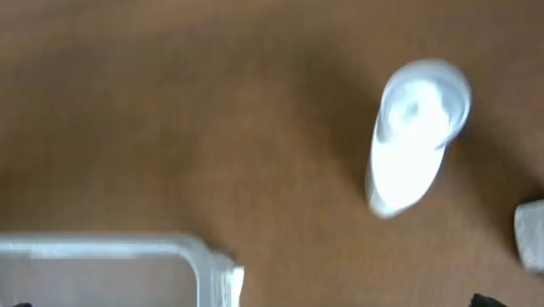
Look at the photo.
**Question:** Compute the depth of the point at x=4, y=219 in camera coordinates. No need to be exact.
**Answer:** ~13 inches

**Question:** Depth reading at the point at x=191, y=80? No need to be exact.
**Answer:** ~13 inches

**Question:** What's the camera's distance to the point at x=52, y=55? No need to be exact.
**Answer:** ~14 inches

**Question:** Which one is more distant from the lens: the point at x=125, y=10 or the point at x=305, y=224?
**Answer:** the point at x=125, y=10

